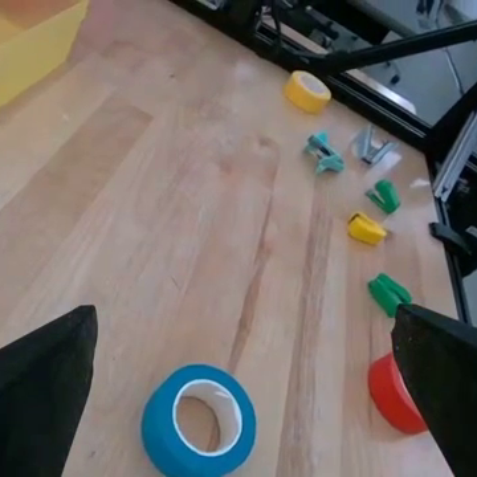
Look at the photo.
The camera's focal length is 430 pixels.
> Where's the blue tape at pixel (198, 423) relative to you, gripper frame, all three ways in cm? Digits only. Use signs: + is left and down and forward.
+1.2, +13.4, +10.8
